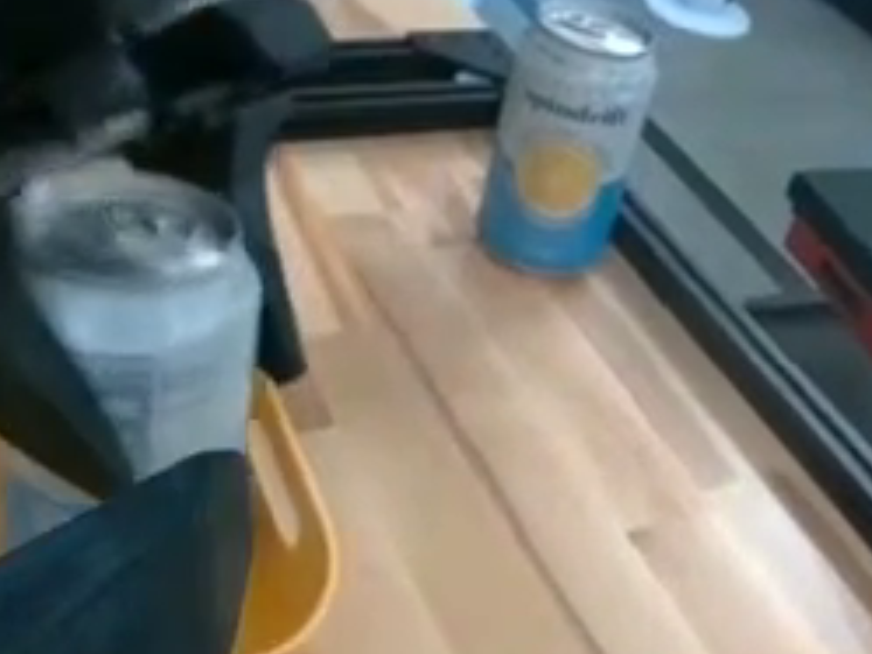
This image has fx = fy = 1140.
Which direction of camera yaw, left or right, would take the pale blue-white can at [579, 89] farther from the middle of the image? Left
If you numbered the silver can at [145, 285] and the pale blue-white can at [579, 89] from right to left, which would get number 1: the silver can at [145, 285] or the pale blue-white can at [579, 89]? The pale blue-white can
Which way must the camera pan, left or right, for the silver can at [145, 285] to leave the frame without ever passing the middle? Right
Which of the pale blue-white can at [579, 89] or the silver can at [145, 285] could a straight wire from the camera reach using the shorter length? The silver can
